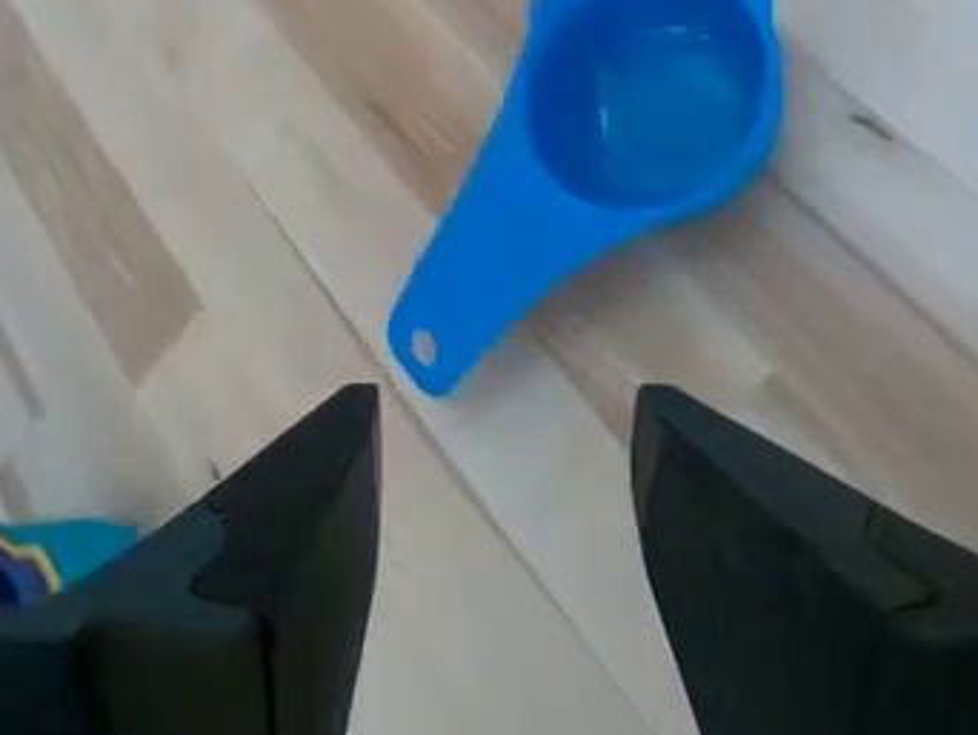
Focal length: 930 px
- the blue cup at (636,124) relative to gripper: right 0.047 m; up 0.005 m; forward 0.156 m
